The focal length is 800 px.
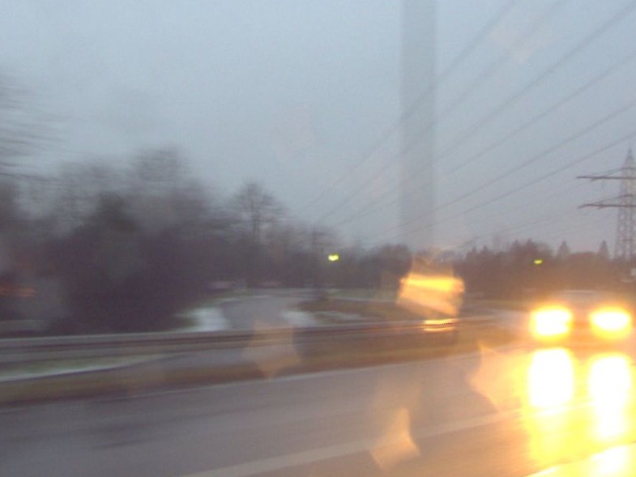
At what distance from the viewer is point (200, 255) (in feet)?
191

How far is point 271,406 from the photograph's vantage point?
32.3 ft

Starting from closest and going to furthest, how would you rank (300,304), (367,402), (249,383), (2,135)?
(367,402)
(249,383)
(2,135)
(300,304)

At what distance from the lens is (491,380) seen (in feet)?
43.1

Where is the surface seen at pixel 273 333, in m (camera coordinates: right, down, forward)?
(-0.83, 1.67, 14.71)

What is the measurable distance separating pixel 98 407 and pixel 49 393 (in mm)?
1298

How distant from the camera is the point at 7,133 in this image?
25868 millimetres

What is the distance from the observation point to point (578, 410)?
395 inches

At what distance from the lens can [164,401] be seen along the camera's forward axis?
9866 mm

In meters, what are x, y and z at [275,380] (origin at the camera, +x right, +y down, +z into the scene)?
(-0.68, 2.11, 12.43)

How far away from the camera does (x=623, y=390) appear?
1236 centimetres

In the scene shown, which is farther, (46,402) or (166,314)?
(166,314)

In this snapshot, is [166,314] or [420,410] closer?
[420,410]

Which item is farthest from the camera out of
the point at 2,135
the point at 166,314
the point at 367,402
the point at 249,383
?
the point at 166,314

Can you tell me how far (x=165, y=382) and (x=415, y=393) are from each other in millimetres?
3555

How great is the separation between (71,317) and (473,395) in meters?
14.3

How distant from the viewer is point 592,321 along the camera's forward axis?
2239 centimetres

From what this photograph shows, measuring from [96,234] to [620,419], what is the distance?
61.5 ft

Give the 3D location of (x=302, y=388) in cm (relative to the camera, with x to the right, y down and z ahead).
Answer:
(-24, 206, 1154)

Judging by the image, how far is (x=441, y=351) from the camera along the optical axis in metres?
18.2

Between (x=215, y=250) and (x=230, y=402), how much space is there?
159ft

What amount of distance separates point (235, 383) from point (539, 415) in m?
4.46

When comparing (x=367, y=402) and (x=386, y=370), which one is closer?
(x=367, y=402)
